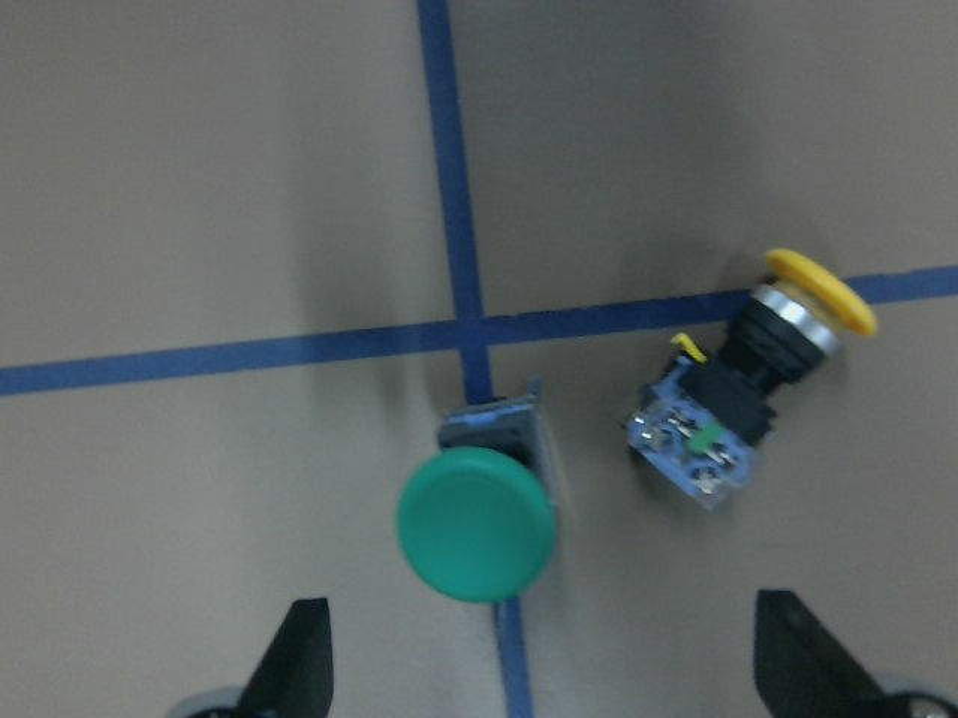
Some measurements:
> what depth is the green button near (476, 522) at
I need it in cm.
about 16.5 centimetres
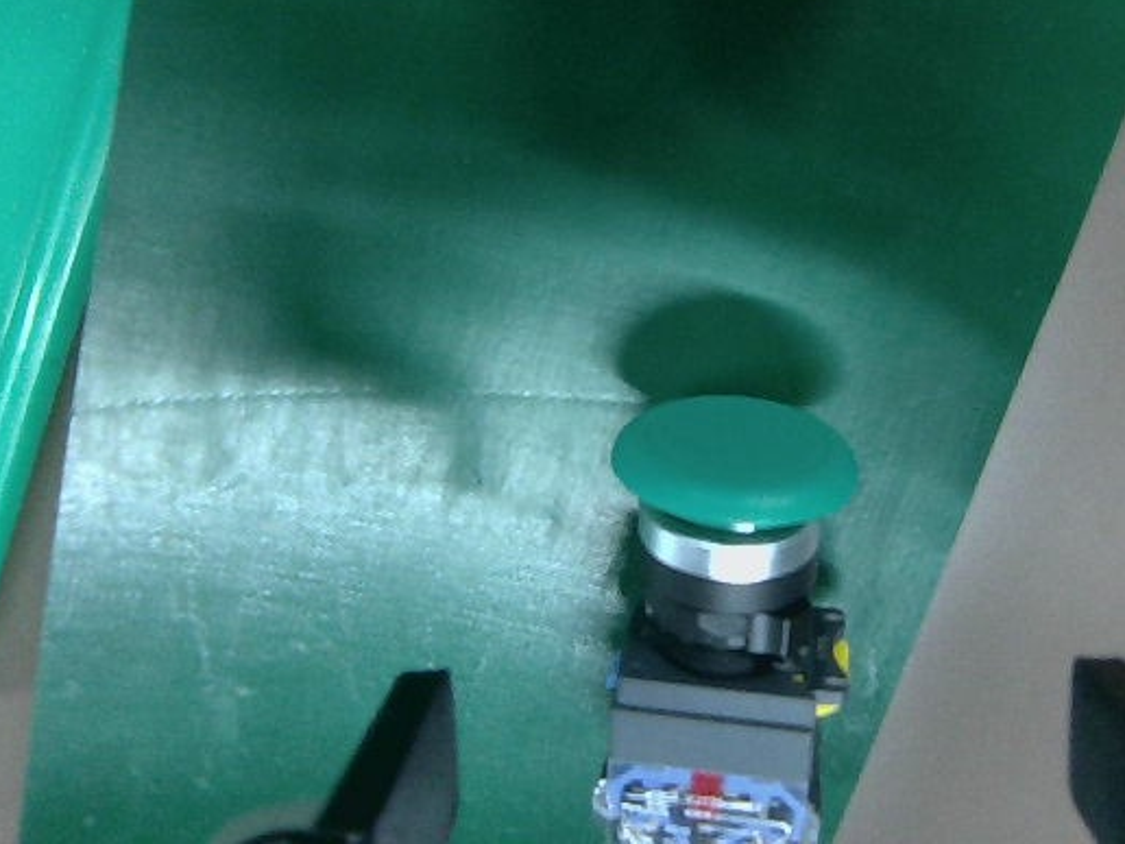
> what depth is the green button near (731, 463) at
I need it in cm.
about 15.6 centimetres
